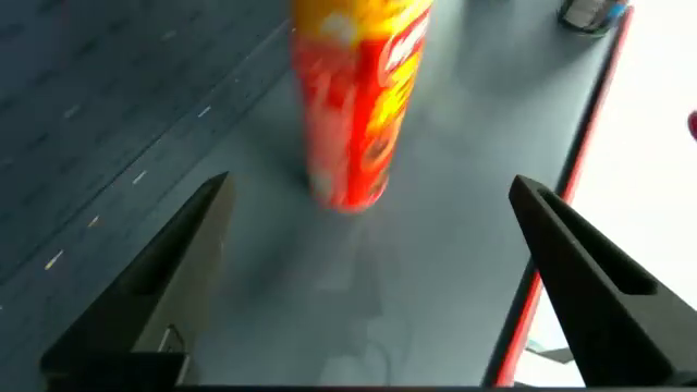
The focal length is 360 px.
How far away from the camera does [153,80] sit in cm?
23.8

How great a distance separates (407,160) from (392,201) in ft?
0.152

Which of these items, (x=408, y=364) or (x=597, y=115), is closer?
(x=408, y=364)

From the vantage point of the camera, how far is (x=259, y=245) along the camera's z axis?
28.7 centimetres

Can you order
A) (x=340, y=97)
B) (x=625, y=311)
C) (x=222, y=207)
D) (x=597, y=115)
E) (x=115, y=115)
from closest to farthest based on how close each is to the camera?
(x=625, y=311) < (x=222, y=207) < (x=340, y=97) < (x=115, y=115) < (x=597, y=115)

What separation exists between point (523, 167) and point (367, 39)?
23.1 cm

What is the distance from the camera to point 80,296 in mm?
260

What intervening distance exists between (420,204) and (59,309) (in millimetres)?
280

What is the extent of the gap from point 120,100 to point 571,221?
0.250 meters

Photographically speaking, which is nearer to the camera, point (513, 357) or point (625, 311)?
point (625, 311)

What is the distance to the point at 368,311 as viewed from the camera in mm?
262

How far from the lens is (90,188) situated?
231mm

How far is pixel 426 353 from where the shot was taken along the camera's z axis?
0.248 meters

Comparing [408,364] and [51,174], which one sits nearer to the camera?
[51,174]

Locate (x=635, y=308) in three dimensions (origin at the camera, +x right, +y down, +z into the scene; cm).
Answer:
(5.8, 2.1, 7.3)

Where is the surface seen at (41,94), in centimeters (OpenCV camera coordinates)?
(-15.9, -5.7, 18.3)

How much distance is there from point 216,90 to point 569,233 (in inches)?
11.04

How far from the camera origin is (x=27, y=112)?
0.181 meters

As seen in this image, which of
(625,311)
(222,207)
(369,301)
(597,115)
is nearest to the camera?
(625,311)

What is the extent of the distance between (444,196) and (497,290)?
86 millimetres

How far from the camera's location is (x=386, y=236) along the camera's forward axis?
29.0 centimetres

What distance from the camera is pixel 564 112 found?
0.354 metres

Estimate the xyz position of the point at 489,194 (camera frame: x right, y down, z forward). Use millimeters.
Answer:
(121, -8, 309)
